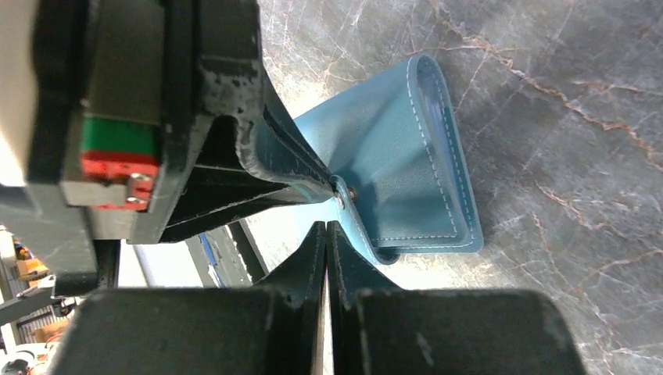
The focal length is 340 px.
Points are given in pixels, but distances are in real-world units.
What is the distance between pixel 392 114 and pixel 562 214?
6.7 cm

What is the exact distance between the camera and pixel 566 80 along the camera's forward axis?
0.102 m

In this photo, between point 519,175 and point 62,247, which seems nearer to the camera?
point 62,247

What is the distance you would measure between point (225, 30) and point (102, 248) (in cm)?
8.3

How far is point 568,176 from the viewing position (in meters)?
0.108

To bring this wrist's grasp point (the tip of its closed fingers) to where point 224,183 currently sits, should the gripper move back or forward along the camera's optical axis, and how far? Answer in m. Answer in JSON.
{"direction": "back", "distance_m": 0.029}

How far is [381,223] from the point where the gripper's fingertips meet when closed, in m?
0.024

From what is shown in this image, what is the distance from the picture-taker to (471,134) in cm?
12.7

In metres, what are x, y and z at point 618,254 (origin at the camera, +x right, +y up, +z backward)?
(0.088, -0.020, -0.103)

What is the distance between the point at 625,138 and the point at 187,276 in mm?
433

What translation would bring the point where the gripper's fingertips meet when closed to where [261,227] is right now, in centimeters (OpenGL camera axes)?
(-5.2, -1.3, -11.5)

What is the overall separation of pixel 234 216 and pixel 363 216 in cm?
5.8

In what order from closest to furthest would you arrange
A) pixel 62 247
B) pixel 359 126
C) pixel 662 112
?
pixel 62 247 < pixel 662 112 < pixel 359 126

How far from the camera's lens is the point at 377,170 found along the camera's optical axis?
144 millimetres

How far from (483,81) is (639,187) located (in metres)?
0.056

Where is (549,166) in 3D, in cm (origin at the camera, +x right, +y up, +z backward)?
(7.3, 0.8, -11.1)

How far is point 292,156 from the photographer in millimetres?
113

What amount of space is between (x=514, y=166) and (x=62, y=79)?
0.411 ft

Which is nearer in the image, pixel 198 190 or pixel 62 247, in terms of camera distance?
pixel 62 247

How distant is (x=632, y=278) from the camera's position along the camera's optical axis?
10.2 centimetres

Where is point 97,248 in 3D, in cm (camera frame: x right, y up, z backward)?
(-6.7, -1.7, -9.6)

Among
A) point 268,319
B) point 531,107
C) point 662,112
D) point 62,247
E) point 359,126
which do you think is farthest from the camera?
point 359,126

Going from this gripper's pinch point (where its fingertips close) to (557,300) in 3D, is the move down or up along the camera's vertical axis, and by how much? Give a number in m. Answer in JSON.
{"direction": "down", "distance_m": 0.022}

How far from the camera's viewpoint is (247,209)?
0.474 ft

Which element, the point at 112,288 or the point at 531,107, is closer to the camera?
the point at 112,288

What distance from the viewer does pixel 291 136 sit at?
11.7 centimetres

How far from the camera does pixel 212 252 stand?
0.345 m
